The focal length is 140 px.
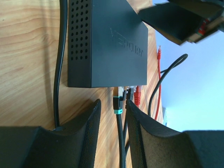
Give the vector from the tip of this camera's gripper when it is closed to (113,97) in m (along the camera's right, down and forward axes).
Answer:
(0.000, -0.004, 0.028)

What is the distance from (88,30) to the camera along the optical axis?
0.342 feet

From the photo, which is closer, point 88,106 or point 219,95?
point 88,106

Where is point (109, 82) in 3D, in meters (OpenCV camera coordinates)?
(-0.004, -0.002, 0.129)

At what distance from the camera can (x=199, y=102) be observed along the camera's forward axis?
55.0 centimetres

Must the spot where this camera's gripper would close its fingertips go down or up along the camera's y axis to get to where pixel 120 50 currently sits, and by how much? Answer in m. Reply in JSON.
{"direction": "up", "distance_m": 0.058}

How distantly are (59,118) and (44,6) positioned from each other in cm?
8.4

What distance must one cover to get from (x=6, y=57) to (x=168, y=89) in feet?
1.840

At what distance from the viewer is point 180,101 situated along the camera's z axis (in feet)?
1.895

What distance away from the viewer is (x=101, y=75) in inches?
4.63

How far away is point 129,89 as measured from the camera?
211 mm

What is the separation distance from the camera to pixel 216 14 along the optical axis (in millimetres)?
127

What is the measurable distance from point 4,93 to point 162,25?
0.678 feet

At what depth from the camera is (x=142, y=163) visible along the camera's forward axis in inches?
2.72

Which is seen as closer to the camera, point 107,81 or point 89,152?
point 89,152

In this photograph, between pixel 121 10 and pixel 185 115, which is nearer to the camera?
pixel 121 10

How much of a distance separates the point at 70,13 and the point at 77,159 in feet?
0.353

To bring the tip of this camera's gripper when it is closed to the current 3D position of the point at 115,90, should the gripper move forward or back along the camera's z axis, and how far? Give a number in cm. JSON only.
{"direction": "forward", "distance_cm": 2.6}

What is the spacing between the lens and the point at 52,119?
0.105 metres

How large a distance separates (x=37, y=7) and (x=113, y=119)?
0.491ft

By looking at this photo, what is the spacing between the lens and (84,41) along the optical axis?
10.6 centimetres

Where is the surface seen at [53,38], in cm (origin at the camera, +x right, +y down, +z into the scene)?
(-4.6, -3.5, 10.3)

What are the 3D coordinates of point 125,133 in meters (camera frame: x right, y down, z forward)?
(0.017, 0.077, 0.214)

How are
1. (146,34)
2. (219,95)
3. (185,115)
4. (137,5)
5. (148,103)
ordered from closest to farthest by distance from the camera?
(146,34) → (137,5) → (148,103) → (219,95) → (185,115)

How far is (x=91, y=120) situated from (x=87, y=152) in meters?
0.019

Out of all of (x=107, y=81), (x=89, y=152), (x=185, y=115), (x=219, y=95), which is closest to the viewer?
(x=89, y=152)

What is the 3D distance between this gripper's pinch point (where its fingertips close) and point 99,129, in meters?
0.038
